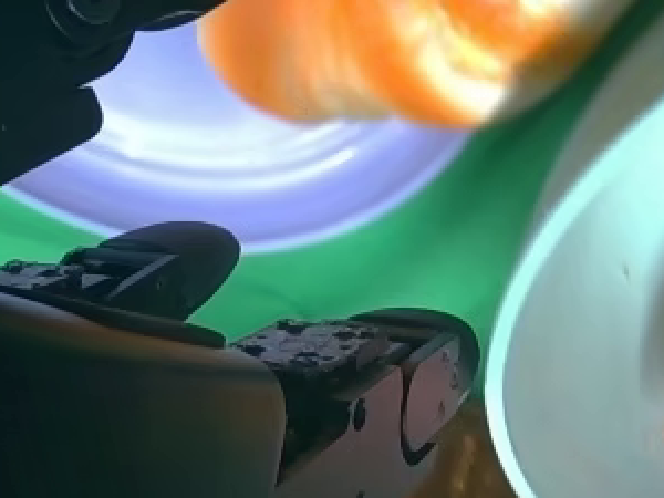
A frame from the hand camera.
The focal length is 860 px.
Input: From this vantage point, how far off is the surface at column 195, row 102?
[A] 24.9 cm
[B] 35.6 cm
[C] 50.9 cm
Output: A
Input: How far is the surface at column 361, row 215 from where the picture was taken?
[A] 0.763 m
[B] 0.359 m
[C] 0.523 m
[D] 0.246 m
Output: D
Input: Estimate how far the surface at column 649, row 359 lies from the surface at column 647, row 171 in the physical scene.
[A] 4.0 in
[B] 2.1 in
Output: B
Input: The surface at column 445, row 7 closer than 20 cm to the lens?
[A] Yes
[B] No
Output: A
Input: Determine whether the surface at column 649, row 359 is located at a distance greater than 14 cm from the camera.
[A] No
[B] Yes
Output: B
